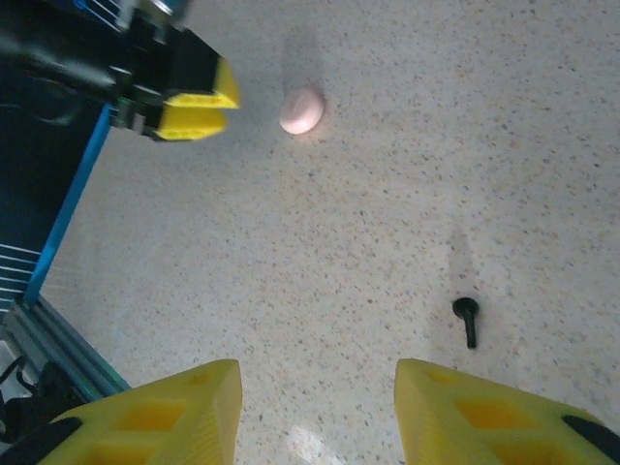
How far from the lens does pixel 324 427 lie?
285mm

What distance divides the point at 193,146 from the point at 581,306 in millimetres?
437

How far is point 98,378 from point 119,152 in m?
0.339

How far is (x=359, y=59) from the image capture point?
0.369 m

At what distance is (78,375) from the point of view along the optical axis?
1.532 feet

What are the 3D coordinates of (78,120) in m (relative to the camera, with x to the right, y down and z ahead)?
(-0.419, -0.209, 0.677)

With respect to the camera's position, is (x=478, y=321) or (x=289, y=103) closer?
(x=478, y=321)

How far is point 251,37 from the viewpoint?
48.2cm

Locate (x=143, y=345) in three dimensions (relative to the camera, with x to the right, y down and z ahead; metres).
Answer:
(-0.192, 0.125, 0.431)

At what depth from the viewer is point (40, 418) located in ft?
1.343

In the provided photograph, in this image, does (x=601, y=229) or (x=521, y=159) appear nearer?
(x=601, y=229)

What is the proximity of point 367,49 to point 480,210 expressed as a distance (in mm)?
203

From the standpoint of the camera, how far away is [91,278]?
53.7cm

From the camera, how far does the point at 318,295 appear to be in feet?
1.053

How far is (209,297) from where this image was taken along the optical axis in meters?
0.392

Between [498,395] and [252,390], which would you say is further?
[252,390]

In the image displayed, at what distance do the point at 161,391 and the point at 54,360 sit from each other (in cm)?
55.9

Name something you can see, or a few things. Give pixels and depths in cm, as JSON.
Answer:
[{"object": "black earbud", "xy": [465, 318], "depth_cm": 24.2}]
